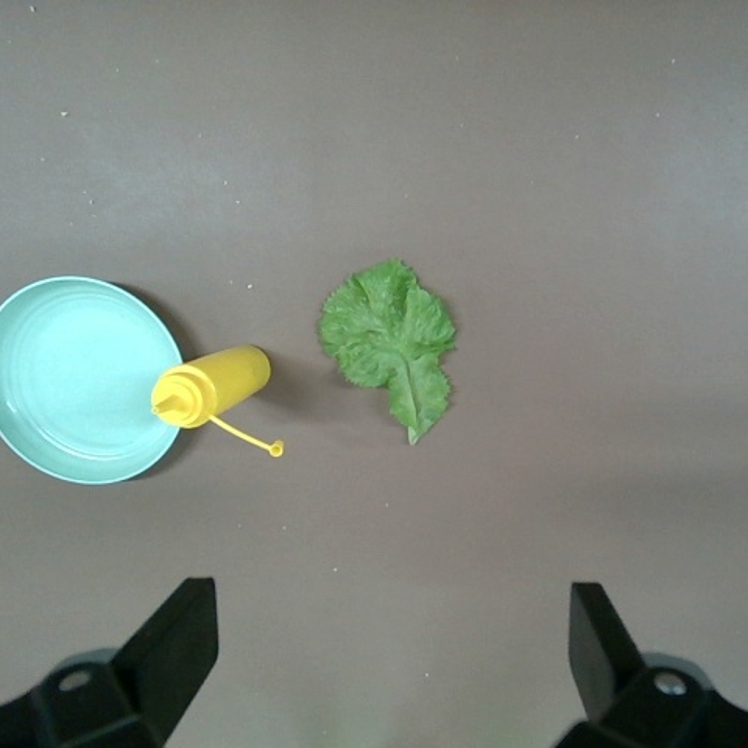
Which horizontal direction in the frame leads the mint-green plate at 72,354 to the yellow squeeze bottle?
right
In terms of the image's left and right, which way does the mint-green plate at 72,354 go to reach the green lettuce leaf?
right
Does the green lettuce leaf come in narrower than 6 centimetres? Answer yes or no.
No.
